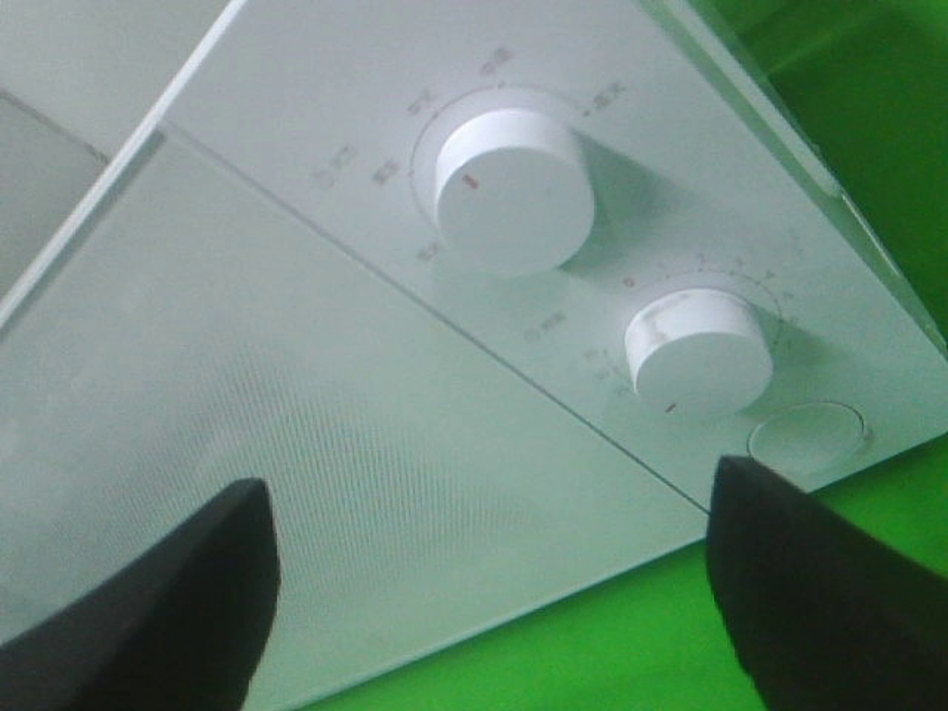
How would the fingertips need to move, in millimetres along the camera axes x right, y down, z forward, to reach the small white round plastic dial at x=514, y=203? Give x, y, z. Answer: 9, -60, 48
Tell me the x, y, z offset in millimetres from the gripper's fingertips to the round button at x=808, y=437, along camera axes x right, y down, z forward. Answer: 106, 4, 117
